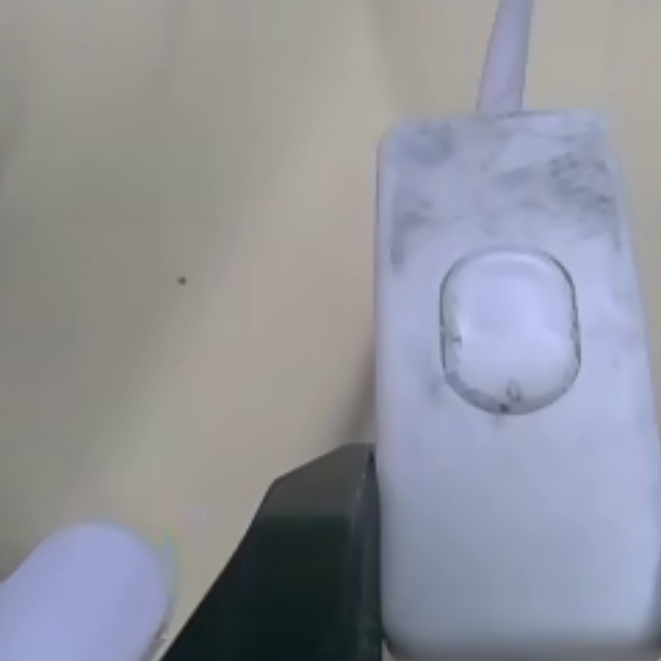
Prompt: Could you estimate how far the switch is from the camera?
1: 7 inches
2: 4 inches
3: 13 inches
4: 2 inches
Response: 2

